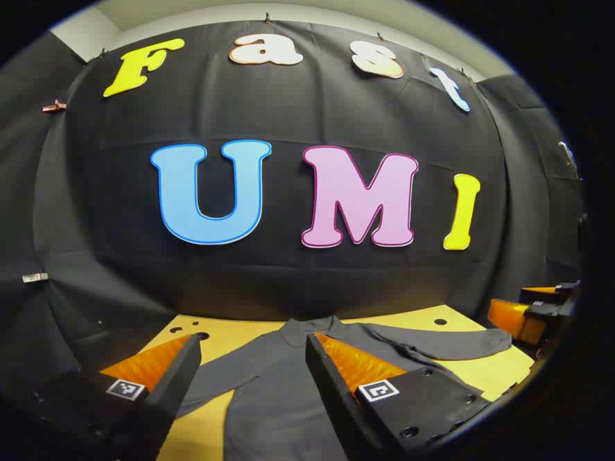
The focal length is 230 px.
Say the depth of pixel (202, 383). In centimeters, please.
Approx. 33.9cm
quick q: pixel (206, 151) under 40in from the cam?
Yes
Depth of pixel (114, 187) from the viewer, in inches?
Approx. 18.5in
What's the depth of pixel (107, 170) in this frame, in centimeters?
Approx. 45.1cm
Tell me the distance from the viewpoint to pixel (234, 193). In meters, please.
Approx. 0.544m
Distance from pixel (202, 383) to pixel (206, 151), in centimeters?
Approx. 65.9cm
